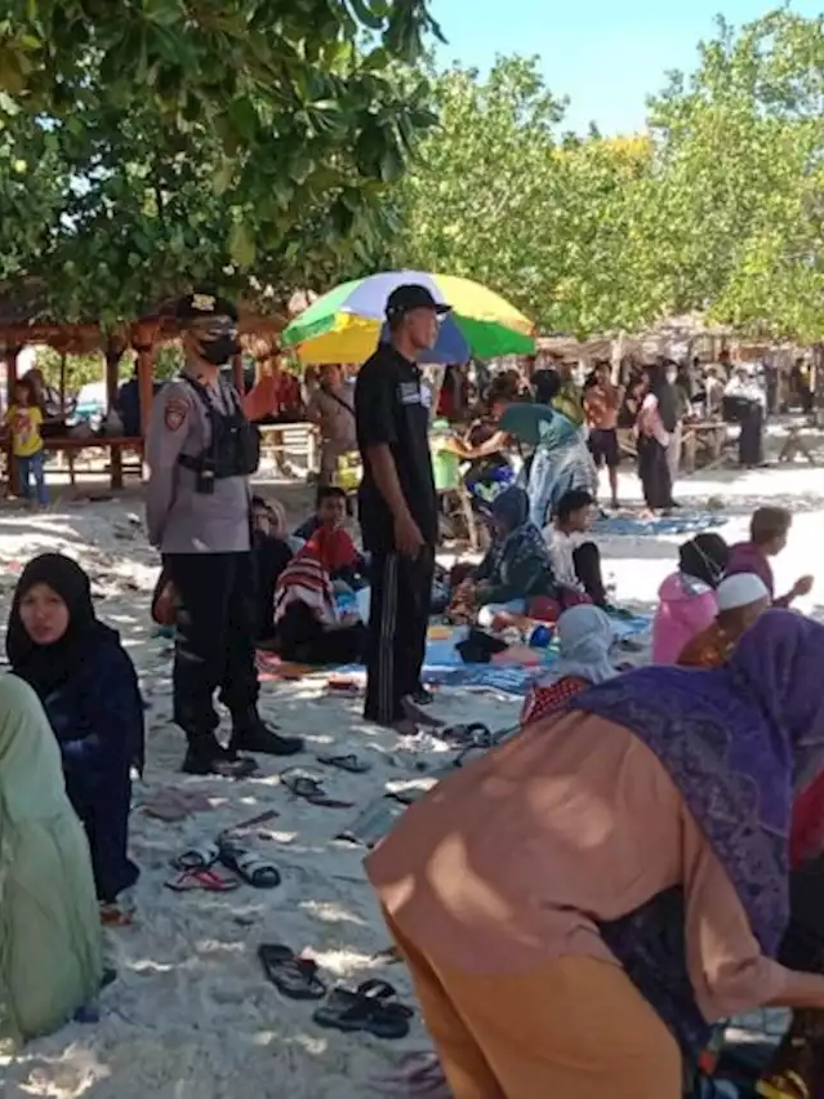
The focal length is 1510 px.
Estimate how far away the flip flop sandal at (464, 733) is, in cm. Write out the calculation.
Endpoints: (440, 736), (494, 734)
Real span ≈ 23.0 cm
Span in pixels = √((494 − 440)² + (736 − 734)²) = 54 px
Distance from the camera = focal length × real span / span in pixels = 1510 × 23.0 / 54 = 643.1 cm
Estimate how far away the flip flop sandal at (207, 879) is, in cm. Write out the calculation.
Endpoints: (166, 880), (240, 882)
Real span ≈ 23.3 cm
Span in pixels = √((240 − 166)² + (882 − 880)²) = 74 px
Distance from the camera = focal length × real span / span in pixels = 1510 × 23.3 / 74 = 475.4 cm
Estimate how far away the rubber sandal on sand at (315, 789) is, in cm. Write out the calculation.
Endpoints: (281, 775), (349, 807)
Real span ≈ 28.3 cm
Span in pixels = √((349 − 281)² + (807 − 775)²) = 75 px
Distance from the camera = focal length × real span / span in pixels = 1510 × 28.3 / 75 = 569.8 cm
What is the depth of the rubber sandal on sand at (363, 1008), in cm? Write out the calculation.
Endpoints: (322, 998), (414, 1015)
Real span ≈ 23.6 cm
Span in pixels = √((414 − 322)² + (1015 − 998)²) = 94 px
Distance from the camera = focal length × real span / span in pixels = 1510 × 23.6 / 94 = 379.1 cm
